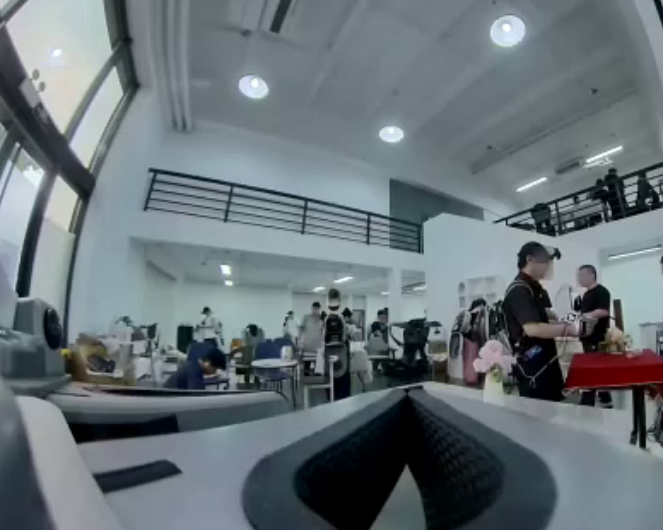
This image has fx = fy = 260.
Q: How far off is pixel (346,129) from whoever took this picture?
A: 602.7 cm
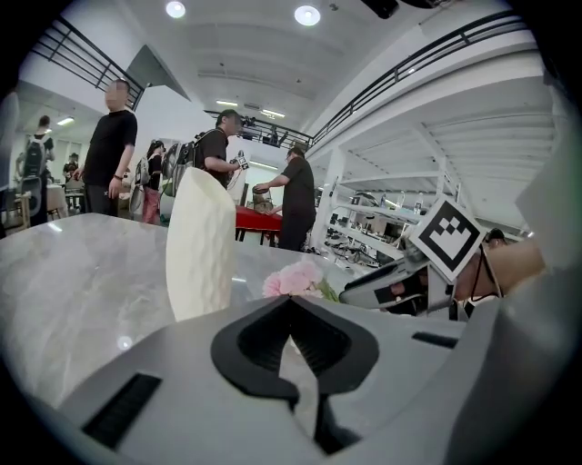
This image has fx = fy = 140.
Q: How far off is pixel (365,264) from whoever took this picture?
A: 180.4 cm
